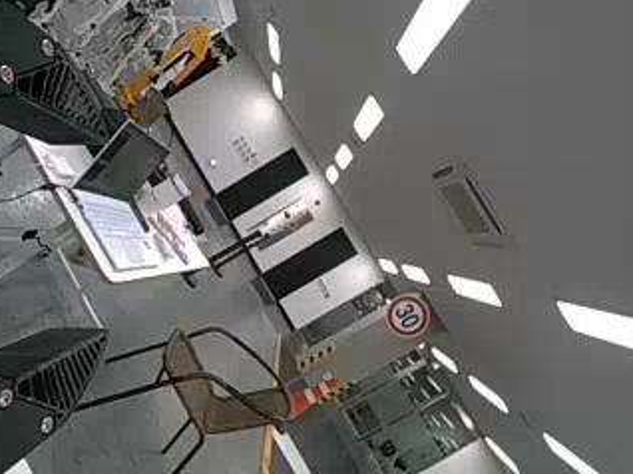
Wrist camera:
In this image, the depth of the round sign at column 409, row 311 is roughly 459 cm.
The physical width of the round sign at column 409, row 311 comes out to 45 cm.
